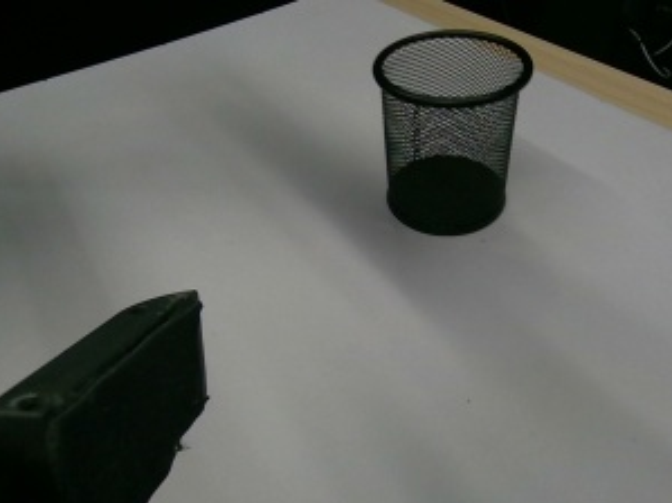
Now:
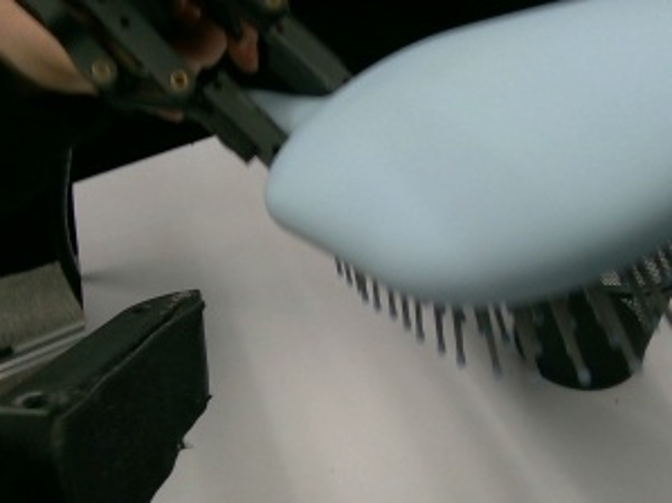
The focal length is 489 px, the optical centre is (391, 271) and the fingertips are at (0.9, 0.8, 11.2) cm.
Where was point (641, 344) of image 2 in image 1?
[500, 188]
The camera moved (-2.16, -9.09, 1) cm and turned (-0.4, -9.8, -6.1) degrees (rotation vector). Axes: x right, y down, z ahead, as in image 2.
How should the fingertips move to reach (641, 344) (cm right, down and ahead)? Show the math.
In image 1: (500, 188)
Lens distortion: small
With the camera's turn undone = (500, 188) rotated by (0.4, 9.8, 6.1) degrees = (601, 197)
Parallax in y = 197 − 344 = -147 px
Pixels from centre = 197 − 271 = -74 px
Depth = (focal length × move down − pixels from centre × move ahead) / parallax = (489 × (-9.09) − (-74) × 1) / (-147) = (-4445.01 − (-74)) / (-147) = -4371.01 / (-147) = 29.7 cm
Right of the camera ≈ 15.3 cm
Down from the camera ≈ 4.5 cm
Offset = (right, down, depth) − fingertips = (15.3, 4.5, 29.7) − (0.9, 0.8, 11.2) = (14.4, 3.7, 18.5) cm
Between the fingers? no
